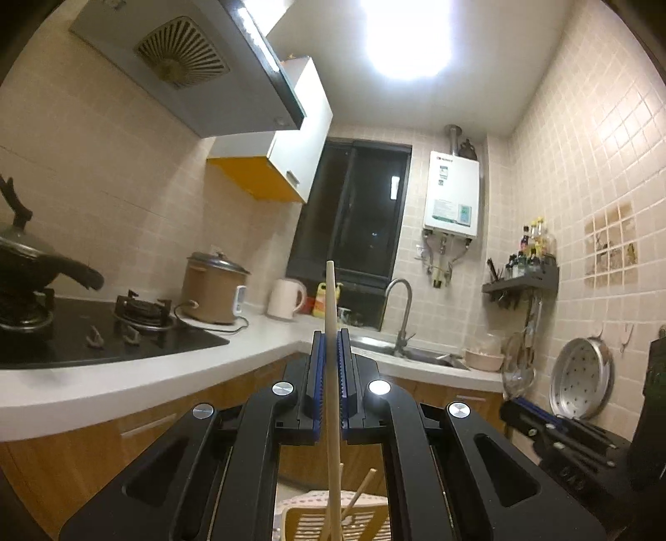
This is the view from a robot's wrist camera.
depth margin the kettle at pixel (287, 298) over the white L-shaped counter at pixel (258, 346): 66.9 cm
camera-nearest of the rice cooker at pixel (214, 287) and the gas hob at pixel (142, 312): The gas hob
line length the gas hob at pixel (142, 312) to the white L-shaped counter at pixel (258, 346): 37.7 cm
